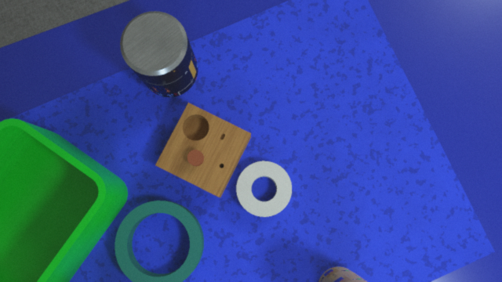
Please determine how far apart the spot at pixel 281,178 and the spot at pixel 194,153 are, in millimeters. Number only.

113

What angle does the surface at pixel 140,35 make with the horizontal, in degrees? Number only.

0

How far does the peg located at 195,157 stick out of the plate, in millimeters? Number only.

11

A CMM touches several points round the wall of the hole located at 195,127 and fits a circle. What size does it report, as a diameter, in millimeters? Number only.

33

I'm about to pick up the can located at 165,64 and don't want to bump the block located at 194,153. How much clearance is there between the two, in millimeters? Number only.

22

